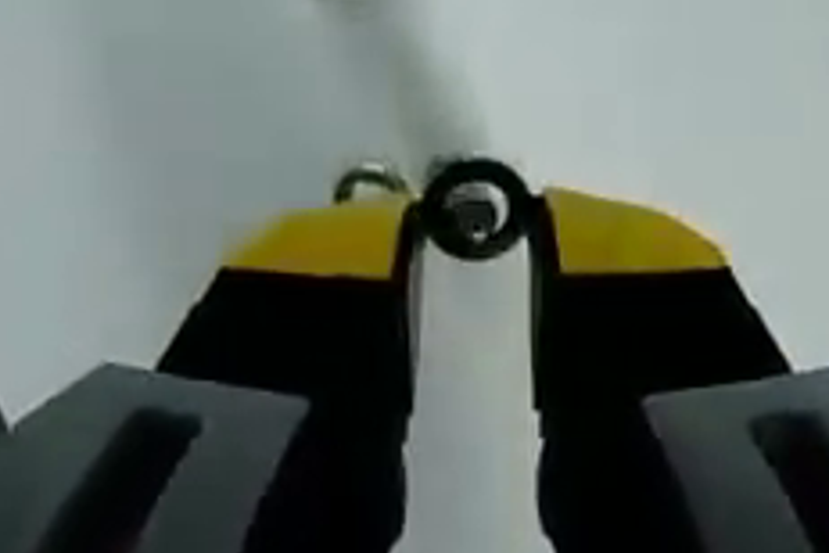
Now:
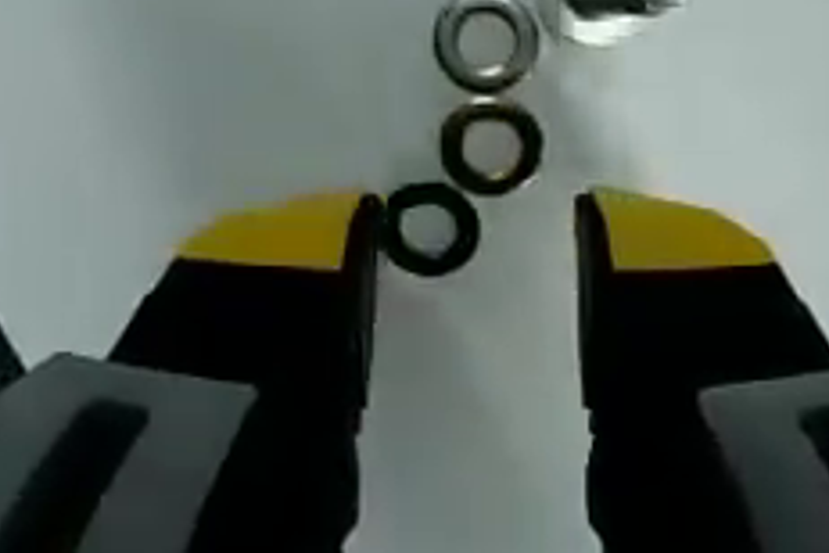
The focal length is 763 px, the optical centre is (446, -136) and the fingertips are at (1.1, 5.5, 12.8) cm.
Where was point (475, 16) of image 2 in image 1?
[375, 186]
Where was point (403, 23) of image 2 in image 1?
[321, 183]
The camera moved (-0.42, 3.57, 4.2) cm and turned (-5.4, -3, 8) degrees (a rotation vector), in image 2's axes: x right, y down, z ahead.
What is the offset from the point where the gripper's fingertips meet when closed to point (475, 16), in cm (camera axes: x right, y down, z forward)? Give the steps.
In image 1: (375, 186)
Lens distortion: too large to triangulate
Estimated depth ≈ 14.0 cm
Right of the camera = (x − centre x) × depth / focal length = (475 − 446) × 14.0 / 763 = 0.5 cm
Down from the camera = (y − centre y) × depth / focal length = (16 − (-136)) × 14.0 / 763 = 2.8 cm
Offset = (right, down, depth) − fingertips = (0.5, 2.8, 14.0) − (1.1, 5.5, 12.8) = (-0.6, -2.7, 1.2) cm
If I closed now, would that point be between the fingertips? no
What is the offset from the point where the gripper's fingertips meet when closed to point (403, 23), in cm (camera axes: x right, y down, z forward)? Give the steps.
In image 1: (321, 183)
Lens distortion: too large to triangulate
Estimated depth ≈ 14.1 cm
Right of the camera = (x − centre x) × depth / focal length = (403 − 446) × 14.1 / 763 = -0.8 cm
Down from the camera = (y − centre y) × depth / focal length = (23 − (-136)) × 14.1 / 763 = 2.9 cm
Offset = (right, down, depth) − fingertips = (-0.8, 2.9, 14.1) − (1.1, 5.5, 12.8) = (-1.9, -2.6, 1.3) cm
If I closed now, would that point be between the fingertips? no
